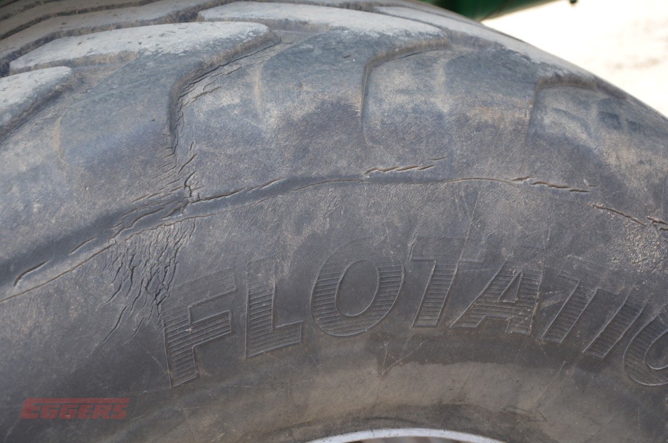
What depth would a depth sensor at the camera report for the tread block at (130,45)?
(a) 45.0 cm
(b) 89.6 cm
(b) 89.6 cm
